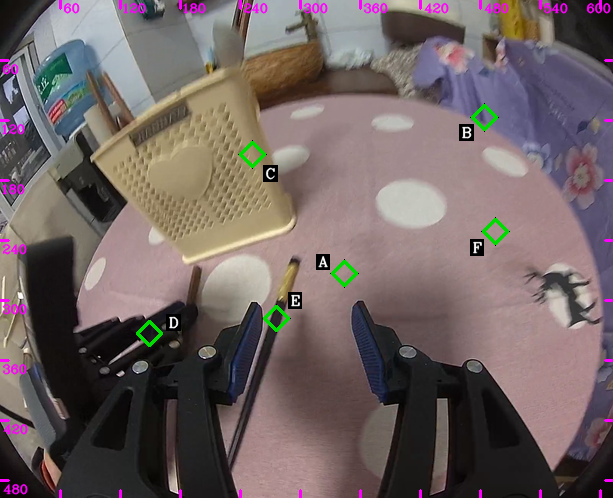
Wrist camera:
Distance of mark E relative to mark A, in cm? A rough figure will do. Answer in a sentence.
The real-world distance between mark A and mark E is approximately 6 cm.
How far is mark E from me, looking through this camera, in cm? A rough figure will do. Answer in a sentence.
From the lens, mark E is about 17 cm away.
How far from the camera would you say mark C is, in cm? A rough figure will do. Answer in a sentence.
The depth of mark C is 16 cm.
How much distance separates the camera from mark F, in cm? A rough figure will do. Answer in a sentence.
The distance from the camera to mark F comes out to 17 cm.
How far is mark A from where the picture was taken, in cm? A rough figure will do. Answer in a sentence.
The distance from the camera to mark A is 19 cm.
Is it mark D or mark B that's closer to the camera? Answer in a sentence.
Between mark D and mark B, the one closer to the camera is mark D.
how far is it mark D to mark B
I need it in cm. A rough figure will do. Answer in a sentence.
Measured in 3D, the distance from mark D to mark B is 69 cm.
